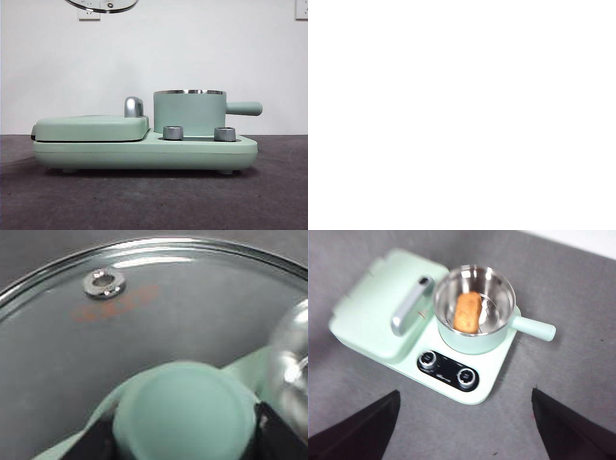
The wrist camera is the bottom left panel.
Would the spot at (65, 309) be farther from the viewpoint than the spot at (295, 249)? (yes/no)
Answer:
no
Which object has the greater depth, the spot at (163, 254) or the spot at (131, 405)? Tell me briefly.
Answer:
The spot at (163, 254), by depth.
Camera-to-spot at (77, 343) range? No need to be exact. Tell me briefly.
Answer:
It's about 7 inches away.
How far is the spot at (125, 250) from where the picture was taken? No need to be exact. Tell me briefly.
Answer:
7 inches or so.
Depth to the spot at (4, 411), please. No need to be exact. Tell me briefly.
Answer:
It's roughly 6 inches from the lens.
